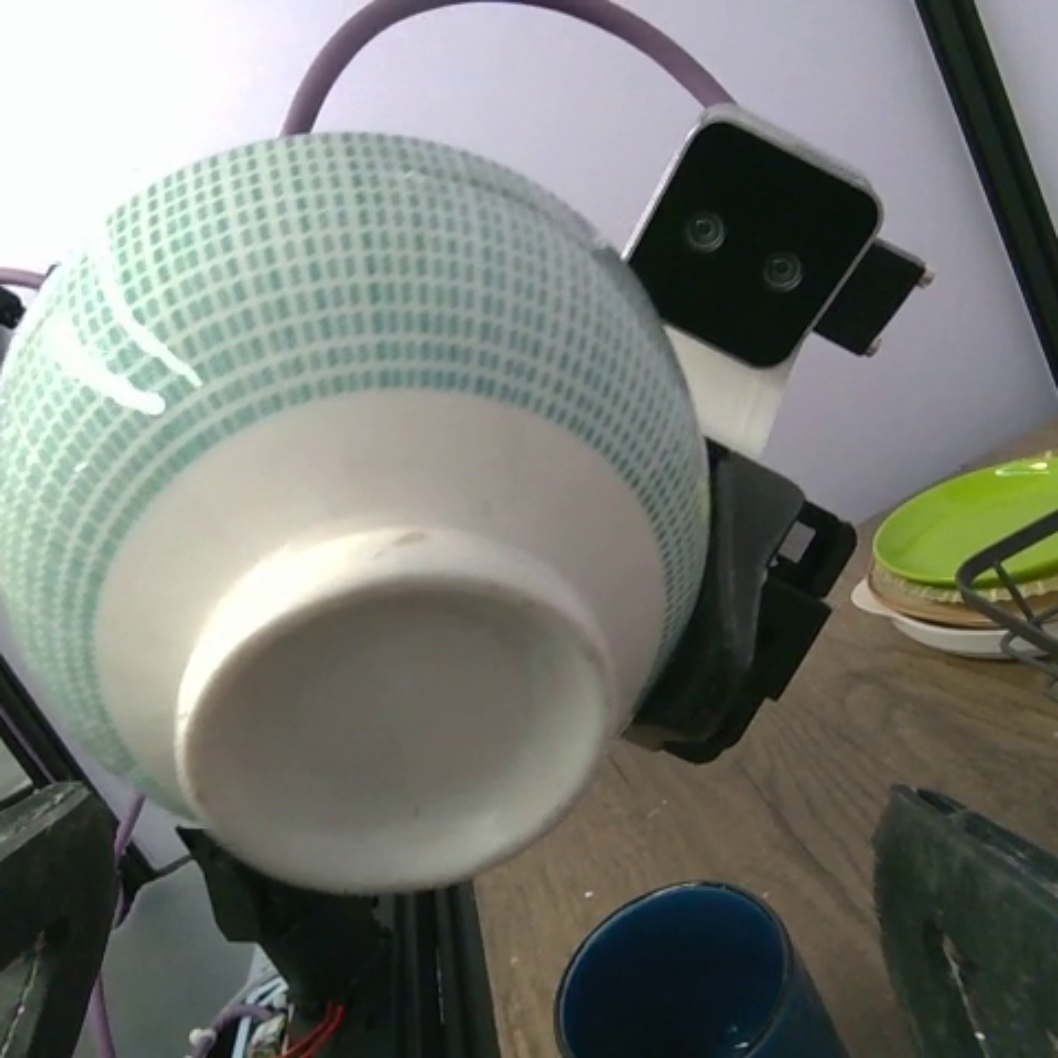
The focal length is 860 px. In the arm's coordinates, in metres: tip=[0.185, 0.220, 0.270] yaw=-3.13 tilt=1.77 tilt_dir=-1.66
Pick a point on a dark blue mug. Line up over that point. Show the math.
Dark blue mug: at (693, 970)
Going straight down, the gripper lands at: (495, 839)
Offset right in the image: about -0.014 m (measured in the arm's xy plane; from this camera angle, the point appears right of the landing spot)
Offset up in the image: about 0.212 m (measured in the arm's xy plane; from this camera angle, the point appears below the landing spot)
Image right, in the arm's axes = (cos(yaw), sin(yaw)) = (cos(-3.13), sin(-3.13)) = (-1.000, -0.012)
Image up, in the arm's axes = (-sin(yaw), cos(yaw)) = (0.012, -1.000)
Move = offset right * image right + offset up * image up = -0.014 * (-1.000, -0.012) + 0.212 * (0.012, -1.000) = (0.017, -0.212) m
New position = tip + move = (0.185, 0.220) + (0.017, -0.212) = (0.202, 0.008) m
Distance to move = sqrt(0.017^2 + (-0.212)^2) = 0.213 m
Lined up to begin with (within 0.02 m)? 0.213 >= 0.02, so no
